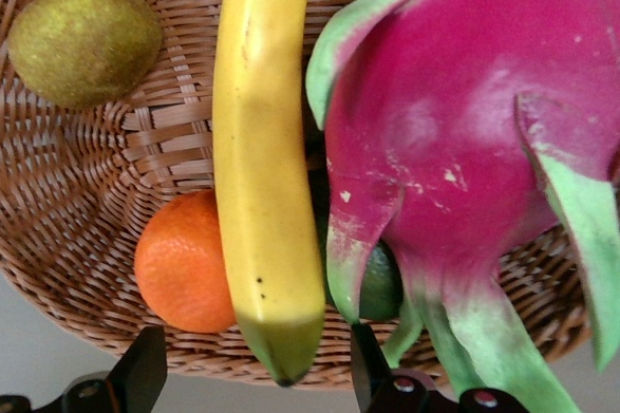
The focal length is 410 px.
[request] Which way would you flick the banana, right or left from the camera's view, to shrink its gap to the dragon fruit at <464, 83>? Return JSON.
[reply] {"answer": "right"}
[request] Using screen coordinates where y increases downward, is the dy needed to move a cursor from the dragon fruit at <464, 83> to the banana positive or negative? Return JSON.
[reply] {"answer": "positive"}
[request] Imagine showing someone this image flipped left-to-right; which object would they see farther left, the banana or the dragon fruit at <464, 83>? Return JSON.
[reply] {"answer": "the dragon fruit"}
[request] Tearing strips off a print of this image starting at its bottom, which of the dragon fruit at <464, 83> or the banana is torn away first? Return JSON.
[reply] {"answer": "the banana"}
